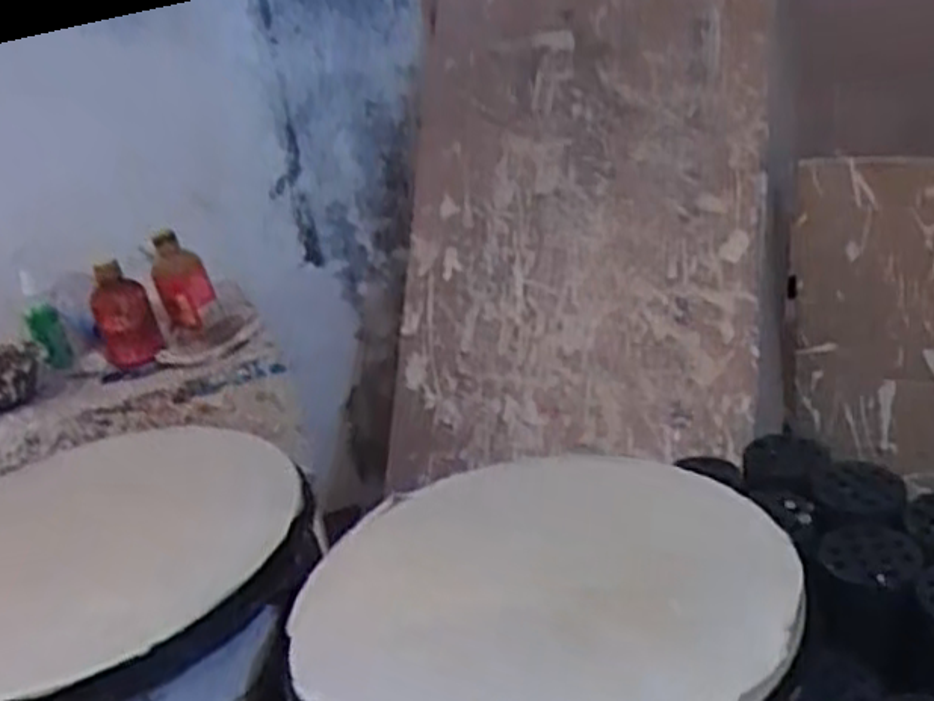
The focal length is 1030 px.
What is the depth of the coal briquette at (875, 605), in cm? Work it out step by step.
Opposite edges: (874, 523), (874, 668)
Physical size ≈ 14.5 cm
Apparent size = 668 − 523 = 145 px
Depth = focal length × physical size ÷ apparent size = 1030 × 14.5 ÷ 145 = 103.0 cm
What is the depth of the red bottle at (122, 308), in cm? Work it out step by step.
Opposite edges: (102, 262), (141, 367)
Physical size ≈ 14.0 cm
Apparent size = √((141 − 102)² + (367 − 262)²) = 112 px
Depth = focal length × physical size ÷ apparent size = 1030 × 14.0 ÷ 112 = 128.8 cm
